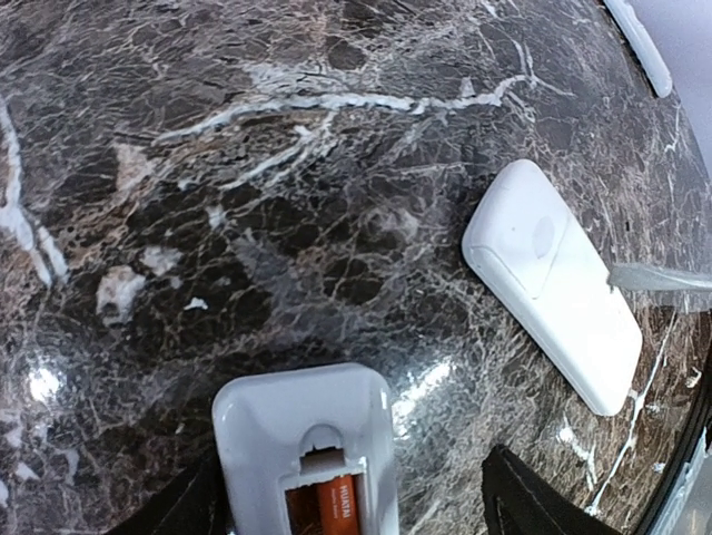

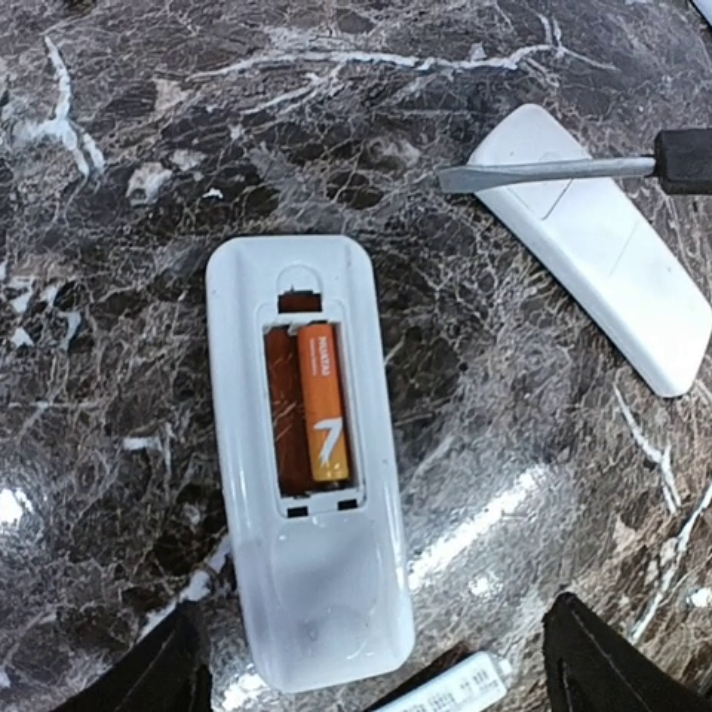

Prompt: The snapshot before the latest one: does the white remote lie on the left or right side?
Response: right

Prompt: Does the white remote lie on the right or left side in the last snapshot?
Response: right

